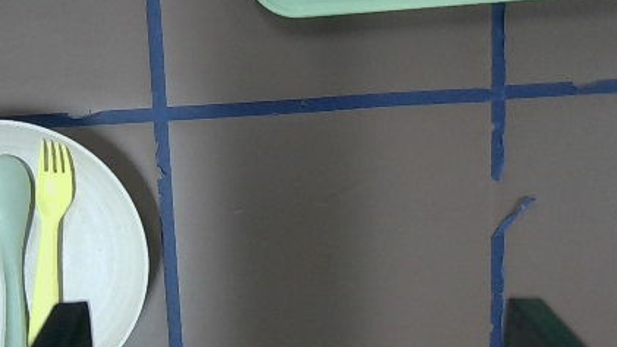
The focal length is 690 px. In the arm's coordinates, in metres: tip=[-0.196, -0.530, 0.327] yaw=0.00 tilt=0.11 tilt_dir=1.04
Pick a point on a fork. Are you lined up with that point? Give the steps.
Fork: pixel (56, 169)
Where the gripper would land: (247, 157)
Error right in the image ≈ -0.134 m
Error up in the image ≈ -0.004 m
Image right, in the arm's axes = (cos(yaw), sin(yaw)) = (cos(0.00), sin(0.00)) = (1.000, 0.000)
Image up, in the arm's axes = (-sin(yaw), cos(yaw)) = (0.000, 1.000)
Move = error right × image right + error up × image up = -0.134 × (1.000, 0.000) + (-0.004) × (0.000, 1.000) = (-0.134, -0.004) m
New position = tip + move = (-0.196, -0.530) + (-0.134, -0.004) = (-0.330, -0.534) m
Length of the move = √((-0.134)² + (-0.004)²) = 0.134 m
Lined up (within 0.02 m)? 0.134 ≥ 0.02, so no
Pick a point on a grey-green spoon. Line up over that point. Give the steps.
Grey-green spoon: pixel (5, 191)
Where the gripper would land: (247, 157)
Error right in the image ≈ -0.171 m
Error up in the image ≈ -0.020 m
Image right, in the arm's axes = (cos(yaw), sin(yaw)) = (cos(0.00), sin(0.00)) = (1.000, 0.000)
Image up, in the arm's axes = (-sin(yaw), cos(yaw)) = (0.000, 1.000)
Move = error right × image right + error up × image up = -0.171 × (1.000, 0.000) + (-0.020) × (0.000, 1.000) = (-0.171, -0.020) m
New position = tip + move = (-0.196, -0.530) + (-0.171, -0.020) = (-0.367, -0.550) m
Length of the move = √((-0.171)² + (-0.020)²) = 0.172 m
Lined up to begin with (within 0.02 m)? 0.172 ≥ 0.02, so no
